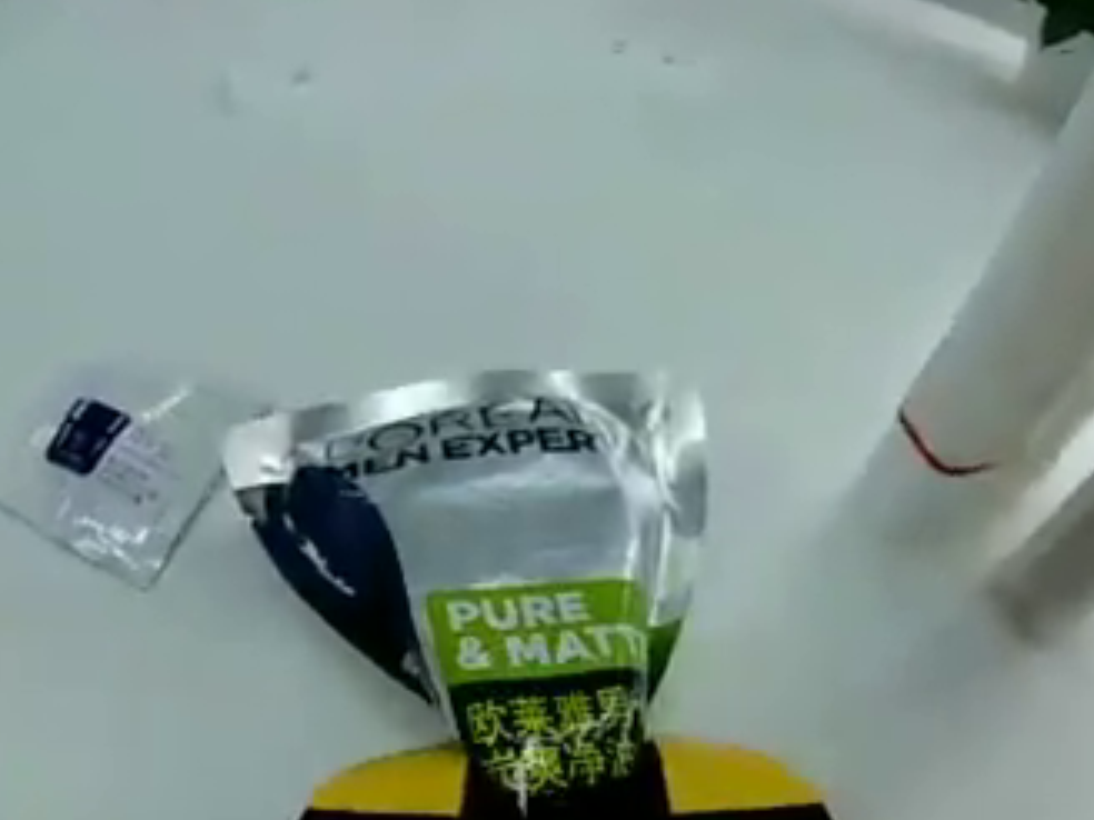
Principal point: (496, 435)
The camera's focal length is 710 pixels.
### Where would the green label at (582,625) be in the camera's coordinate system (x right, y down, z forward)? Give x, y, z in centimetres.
(0.6, 3.0, 11.4)

